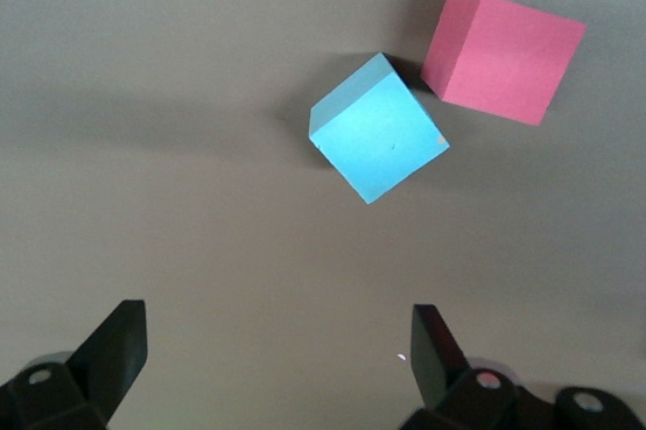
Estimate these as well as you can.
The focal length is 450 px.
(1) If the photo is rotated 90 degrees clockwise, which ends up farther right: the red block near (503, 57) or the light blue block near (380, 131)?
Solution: the red block
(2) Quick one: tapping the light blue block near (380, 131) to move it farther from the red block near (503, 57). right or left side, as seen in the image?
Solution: right
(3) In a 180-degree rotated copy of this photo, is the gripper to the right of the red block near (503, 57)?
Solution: yes
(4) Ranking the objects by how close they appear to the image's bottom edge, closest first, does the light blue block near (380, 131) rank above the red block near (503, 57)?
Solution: yes
